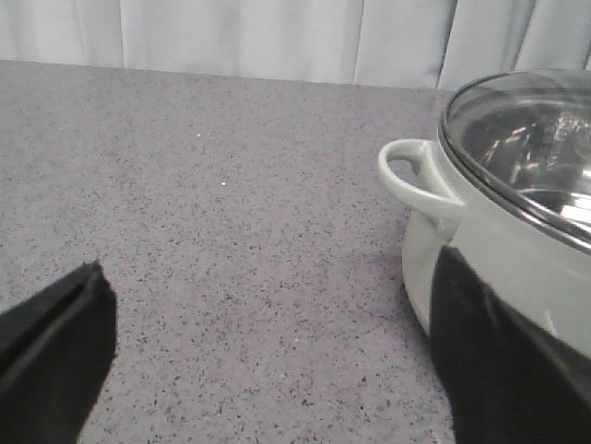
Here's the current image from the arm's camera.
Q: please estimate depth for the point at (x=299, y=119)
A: 646 mm
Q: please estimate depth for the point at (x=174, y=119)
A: 627 mm
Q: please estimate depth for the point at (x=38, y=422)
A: 82 mm
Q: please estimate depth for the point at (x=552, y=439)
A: 77 mm
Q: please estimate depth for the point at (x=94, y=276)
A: 98 mm
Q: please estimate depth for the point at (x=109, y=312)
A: 102 mm
